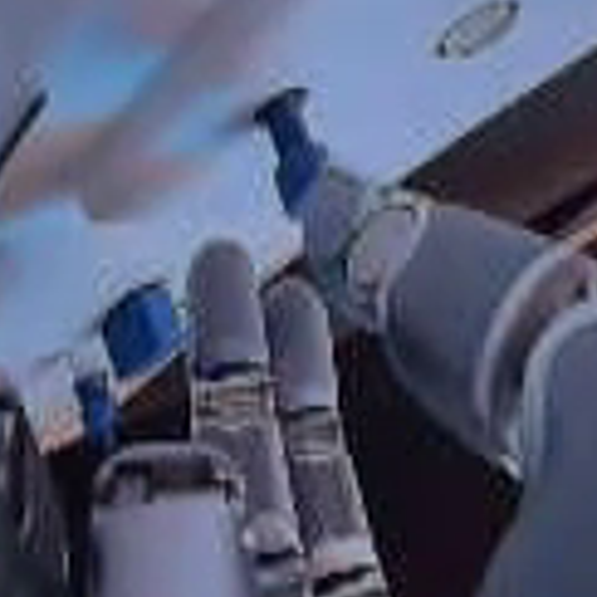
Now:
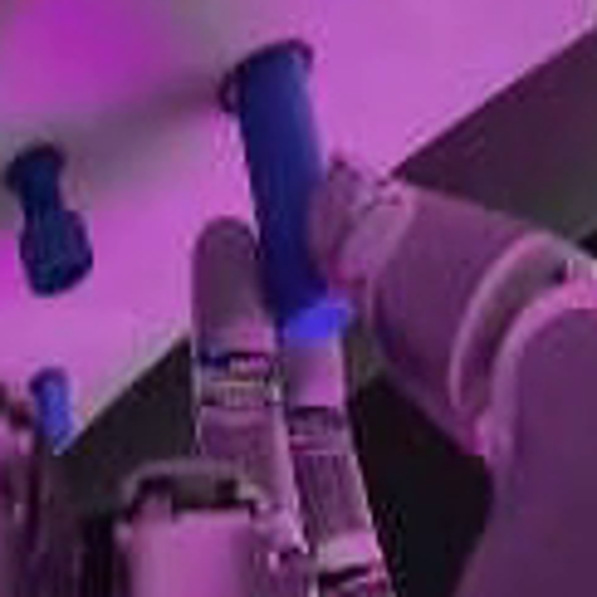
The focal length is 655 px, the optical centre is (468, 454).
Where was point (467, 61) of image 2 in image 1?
out of view
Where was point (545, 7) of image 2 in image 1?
out of view
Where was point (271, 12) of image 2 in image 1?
out of view
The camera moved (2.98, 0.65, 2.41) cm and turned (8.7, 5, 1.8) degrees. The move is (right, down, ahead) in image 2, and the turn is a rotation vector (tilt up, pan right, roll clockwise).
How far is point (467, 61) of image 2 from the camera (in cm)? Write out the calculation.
Match in image 1: out of view, so can't triangulate
Depth by eye ~ 18.6 cm
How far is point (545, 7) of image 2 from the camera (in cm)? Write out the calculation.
Match in image 1: out of view, so can't triangulate
Depth by eye ~ 18.2 cm
